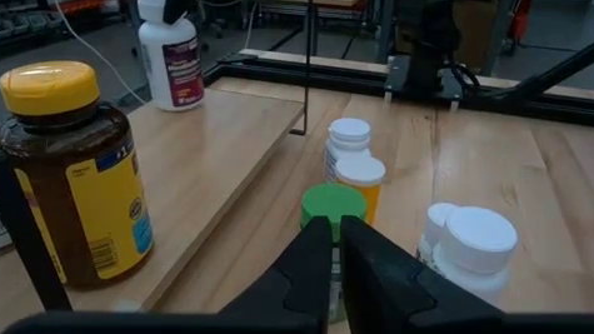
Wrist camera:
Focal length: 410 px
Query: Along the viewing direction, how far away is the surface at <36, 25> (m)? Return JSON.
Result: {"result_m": 3.464}
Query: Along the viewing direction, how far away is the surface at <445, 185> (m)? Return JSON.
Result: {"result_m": 0.468}
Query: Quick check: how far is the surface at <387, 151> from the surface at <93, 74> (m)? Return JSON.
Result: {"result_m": 0.383}
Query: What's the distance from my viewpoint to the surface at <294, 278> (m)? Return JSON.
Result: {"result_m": 0.070}
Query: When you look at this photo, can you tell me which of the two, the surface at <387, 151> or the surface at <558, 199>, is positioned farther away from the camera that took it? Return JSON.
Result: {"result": "surface at <387, 151>"}
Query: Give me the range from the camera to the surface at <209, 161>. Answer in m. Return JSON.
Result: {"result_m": 0.414}
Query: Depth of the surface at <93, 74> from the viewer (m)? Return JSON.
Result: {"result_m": 0.232}
